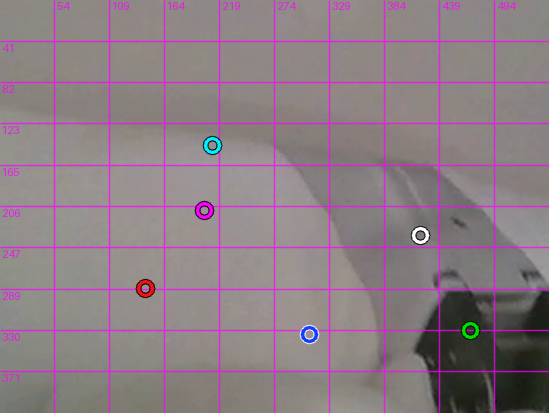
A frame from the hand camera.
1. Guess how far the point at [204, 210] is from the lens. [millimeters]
around 162 mm
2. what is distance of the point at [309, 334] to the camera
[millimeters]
around 160 mm
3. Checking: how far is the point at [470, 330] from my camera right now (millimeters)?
around 174 mm
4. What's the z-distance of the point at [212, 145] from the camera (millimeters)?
around 167 mm
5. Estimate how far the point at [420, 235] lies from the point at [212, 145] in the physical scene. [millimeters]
around 49 mm
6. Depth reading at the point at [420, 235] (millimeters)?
around 178 mm
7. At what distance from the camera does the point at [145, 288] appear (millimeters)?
around 155 mm
